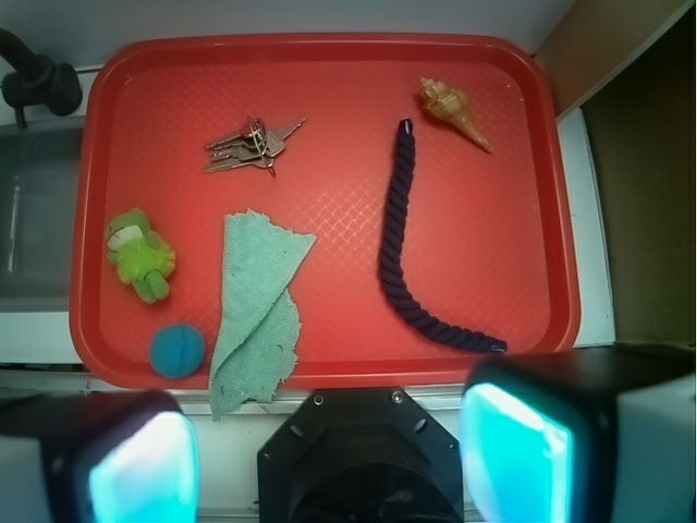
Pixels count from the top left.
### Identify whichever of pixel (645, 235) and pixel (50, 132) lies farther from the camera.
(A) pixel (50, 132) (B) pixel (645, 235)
A

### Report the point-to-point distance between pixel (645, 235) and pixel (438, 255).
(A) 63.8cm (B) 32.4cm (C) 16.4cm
C

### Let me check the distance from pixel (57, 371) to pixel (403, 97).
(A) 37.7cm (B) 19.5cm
A

